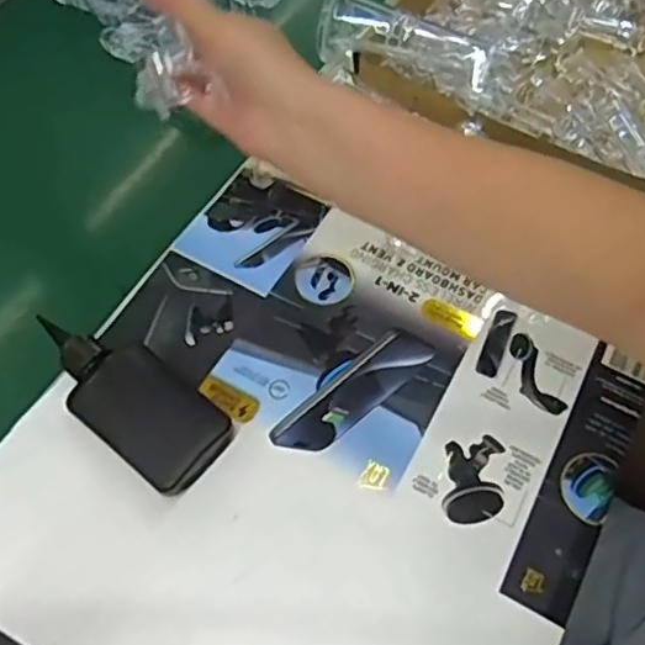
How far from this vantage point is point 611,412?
1.462ft

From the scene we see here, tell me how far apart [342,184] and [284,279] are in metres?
0.139

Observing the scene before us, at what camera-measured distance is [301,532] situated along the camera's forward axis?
1.386ft

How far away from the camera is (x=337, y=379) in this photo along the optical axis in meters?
0.464

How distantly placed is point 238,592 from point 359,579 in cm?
6.6

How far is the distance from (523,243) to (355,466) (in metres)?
0.170

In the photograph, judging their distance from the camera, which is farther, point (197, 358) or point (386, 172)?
point (197, 358)

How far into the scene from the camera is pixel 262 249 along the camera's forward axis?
0.511 m

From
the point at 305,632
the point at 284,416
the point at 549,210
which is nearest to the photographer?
the point at 549,210

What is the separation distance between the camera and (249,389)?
0.465 metres

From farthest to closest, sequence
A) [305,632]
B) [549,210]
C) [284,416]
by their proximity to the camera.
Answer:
[284,416]
[305,632]
[549,210]

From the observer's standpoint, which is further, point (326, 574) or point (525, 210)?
point (326, 574)

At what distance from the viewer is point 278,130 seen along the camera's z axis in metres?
0.370

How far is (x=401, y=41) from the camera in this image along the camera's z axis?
493 millimetres

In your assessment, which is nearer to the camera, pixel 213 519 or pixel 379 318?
pixel 213 519

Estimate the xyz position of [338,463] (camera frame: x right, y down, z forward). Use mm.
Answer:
(11, 84, 439)

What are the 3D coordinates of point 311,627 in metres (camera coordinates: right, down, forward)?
(-0.004, 0.162, 0.401)

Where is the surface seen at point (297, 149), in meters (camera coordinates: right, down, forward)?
(-0.013, -0.092, 0.369)

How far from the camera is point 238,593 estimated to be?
1.345 ft

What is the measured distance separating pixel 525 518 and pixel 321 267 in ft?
0.705

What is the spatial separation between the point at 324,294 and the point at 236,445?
0.383 ft

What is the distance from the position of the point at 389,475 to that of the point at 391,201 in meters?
0.168

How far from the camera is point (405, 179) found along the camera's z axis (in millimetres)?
368
